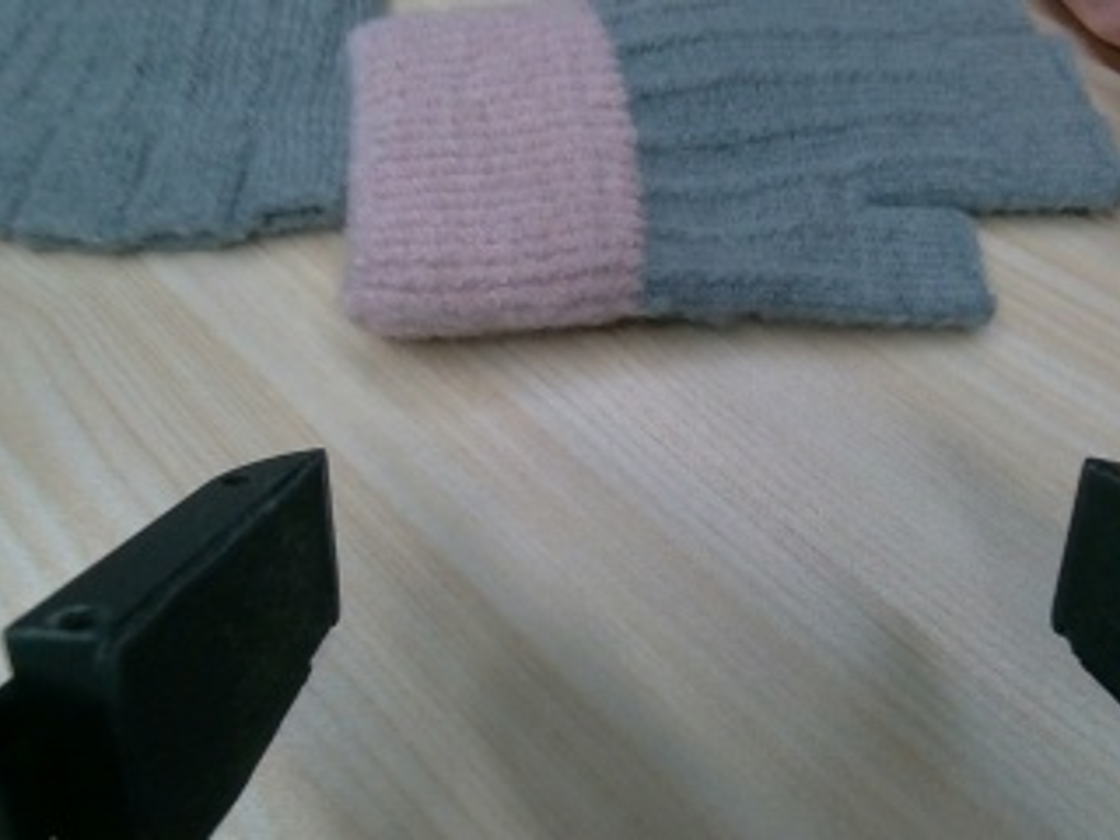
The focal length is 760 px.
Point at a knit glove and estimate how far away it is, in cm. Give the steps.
Pixel: (715, 162)
Opposite edges: (352, 171), (1115, 155)
Size in pixels = √((1115 - 352)² + (171 - 155)²) = 763 px
True size ≈ 15.3 cm
Distance from the camera = focal length · true size / size in pixels = 760 · 15.3 / 763 = 15.2 cm
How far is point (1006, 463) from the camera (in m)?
0.130
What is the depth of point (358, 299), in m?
0.134
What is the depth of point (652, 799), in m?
0.108
